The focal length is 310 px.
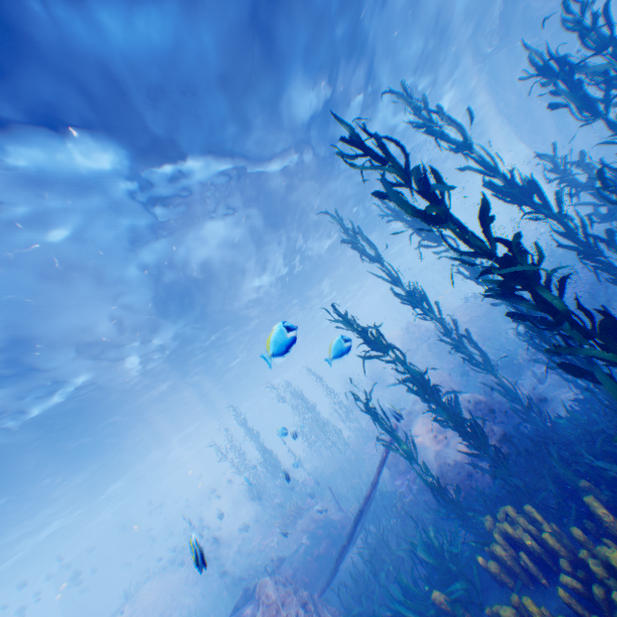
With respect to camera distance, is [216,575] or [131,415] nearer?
[216,575]

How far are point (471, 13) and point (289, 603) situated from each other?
22686mm

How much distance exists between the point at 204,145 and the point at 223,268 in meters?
6.95

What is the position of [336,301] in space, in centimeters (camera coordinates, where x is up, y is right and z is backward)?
(96, 377, -4094)

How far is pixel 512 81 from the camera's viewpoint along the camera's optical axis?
19047mm

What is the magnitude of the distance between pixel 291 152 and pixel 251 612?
1559 centimetres

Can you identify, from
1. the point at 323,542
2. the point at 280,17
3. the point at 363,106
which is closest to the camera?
the point at 280,17

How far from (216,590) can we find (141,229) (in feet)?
66.8

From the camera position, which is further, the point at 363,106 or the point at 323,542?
the point at 363,106

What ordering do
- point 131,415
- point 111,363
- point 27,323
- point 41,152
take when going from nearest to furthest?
point 41,152, point 27,323, point 111,363, point 131,415

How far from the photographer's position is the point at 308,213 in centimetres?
1753

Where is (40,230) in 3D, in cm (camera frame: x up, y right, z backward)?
(207, -716, -823)

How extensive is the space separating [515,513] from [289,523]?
1245 centimetres

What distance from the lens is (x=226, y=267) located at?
52.2ft

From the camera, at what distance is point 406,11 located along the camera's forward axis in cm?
1117

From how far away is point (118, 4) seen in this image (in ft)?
19.7

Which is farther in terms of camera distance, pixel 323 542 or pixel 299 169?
pixel 299 169

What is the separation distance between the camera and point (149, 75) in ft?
23.9

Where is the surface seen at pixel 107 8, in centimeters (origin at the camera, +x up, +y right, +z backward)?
(580, -388, -596)

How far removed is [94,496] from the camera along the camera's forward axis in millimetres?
32156

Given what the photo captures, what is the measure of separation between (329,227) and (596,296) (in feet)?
46.6

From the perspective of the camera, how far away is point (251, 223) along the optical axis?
1449 centimetres

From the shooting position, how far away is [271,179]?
1312cm
